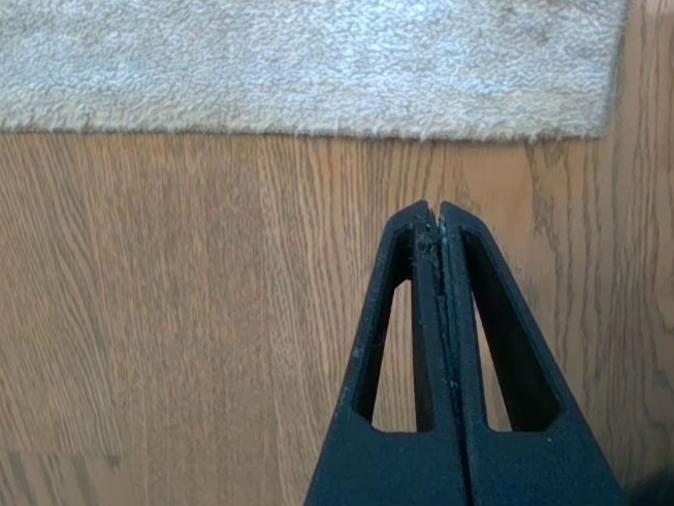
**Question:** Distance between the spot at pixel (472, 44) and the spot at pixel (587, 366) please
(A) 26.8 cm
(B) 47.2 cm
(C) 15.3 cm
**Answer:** A

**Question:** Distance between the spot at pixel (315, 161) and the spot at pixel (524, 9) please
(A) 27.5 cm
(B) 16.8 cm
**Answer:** B

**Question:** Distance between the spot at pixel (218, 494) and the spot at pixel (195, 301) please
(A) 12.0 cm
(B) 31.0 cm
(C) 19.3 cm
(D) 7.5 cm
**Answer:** C

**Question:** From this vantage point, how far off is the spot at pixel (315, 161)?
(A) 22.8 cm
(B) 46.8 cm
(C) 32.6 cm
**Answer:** B

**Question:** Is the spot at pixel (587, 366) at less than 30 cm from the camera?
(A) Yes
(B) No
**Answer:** B

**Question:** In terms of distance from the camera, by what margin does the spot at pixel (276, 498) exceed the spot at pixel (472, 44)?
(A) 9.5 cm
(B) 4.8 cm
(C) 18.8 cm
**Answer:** C

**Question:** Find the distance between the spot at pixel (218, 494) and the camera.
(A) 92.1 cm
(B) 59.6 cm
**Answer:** B

